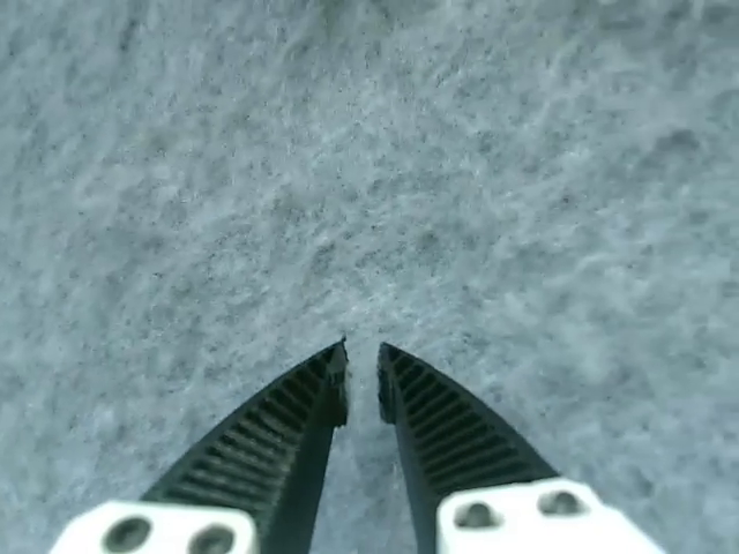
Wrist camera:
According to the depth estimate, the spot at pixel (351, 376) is fourteen centimetres from the camera.
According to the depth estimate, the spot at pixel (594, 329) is twelve centimetres from the camera.
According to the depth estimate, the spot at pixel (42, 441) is seventeen centimetres from the camera.
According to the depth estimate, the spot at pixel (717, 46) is twelve centimetres from the camera.
